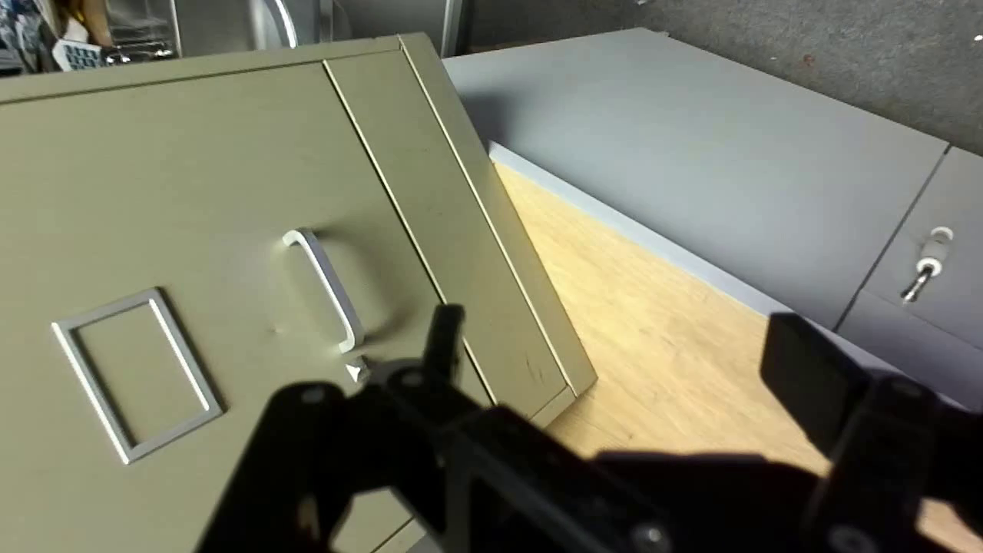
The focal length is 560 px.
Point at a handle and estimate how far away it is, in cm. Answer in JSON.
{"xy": [302, 236], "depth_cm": 39.7}
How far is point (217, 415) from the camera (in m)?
0.358
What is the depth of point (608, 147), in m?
0.656
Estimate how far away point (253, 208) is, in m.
0.406
